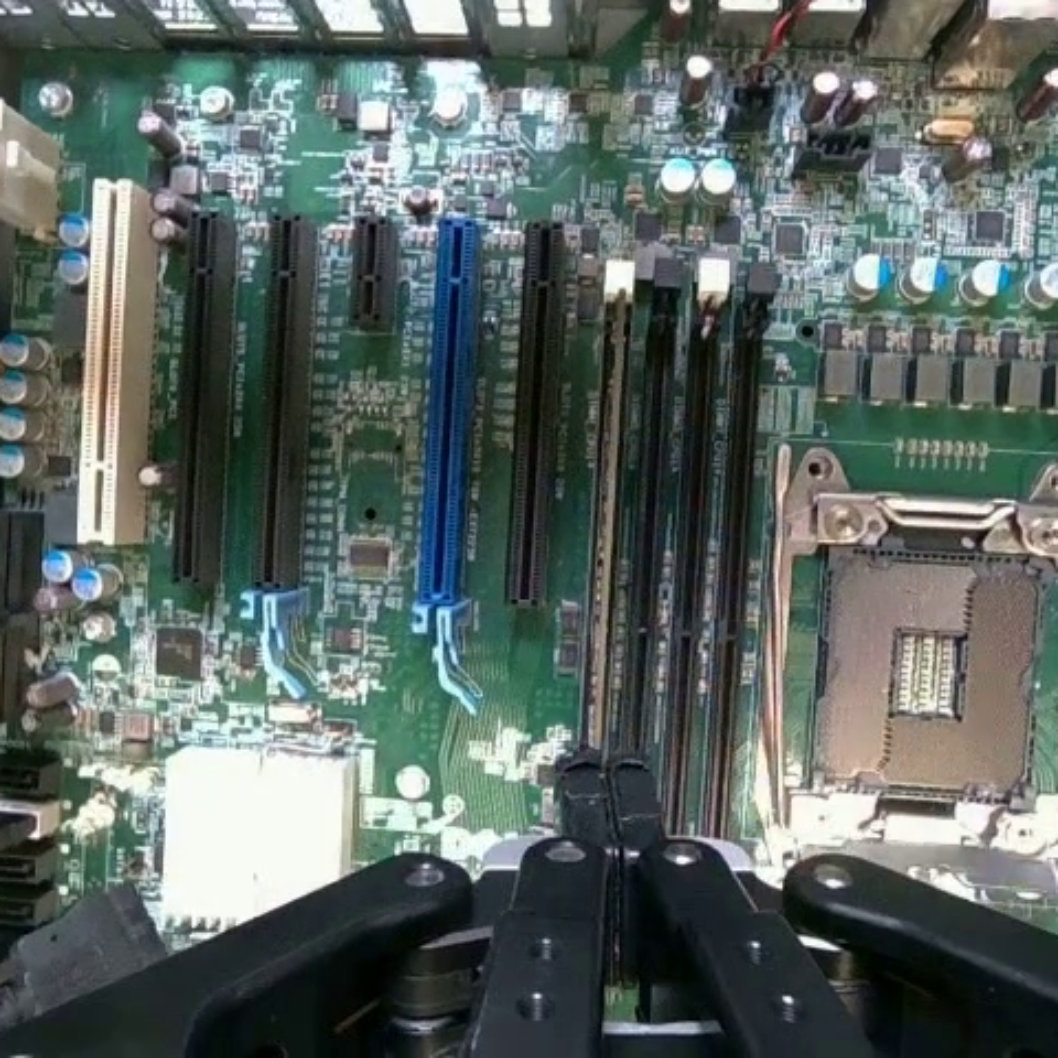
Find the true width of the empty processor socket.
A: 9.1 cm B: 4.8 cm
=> B: 4.8 cm
